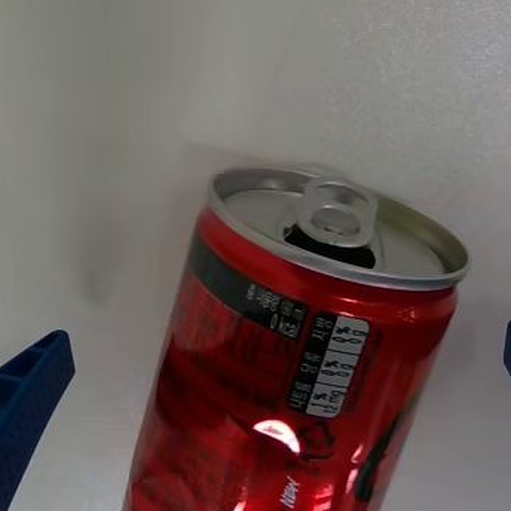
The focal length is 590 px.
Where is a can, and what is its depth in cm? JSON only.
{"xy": [287, 413], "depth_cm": 9.6}
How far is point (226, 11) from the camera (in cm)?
13.2
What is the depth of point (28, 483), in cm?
16.2
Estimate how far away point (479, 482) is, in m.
0.153
